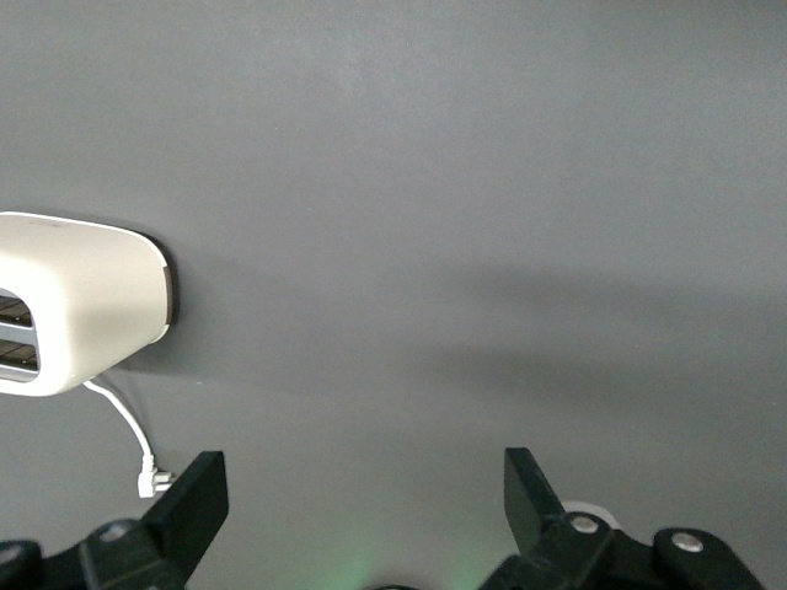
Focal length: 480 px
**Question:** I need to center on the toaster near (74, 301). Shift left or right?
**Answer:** left

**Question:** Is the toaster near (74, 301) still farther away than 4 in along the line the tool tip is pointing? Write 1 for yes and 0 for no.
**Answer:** 1

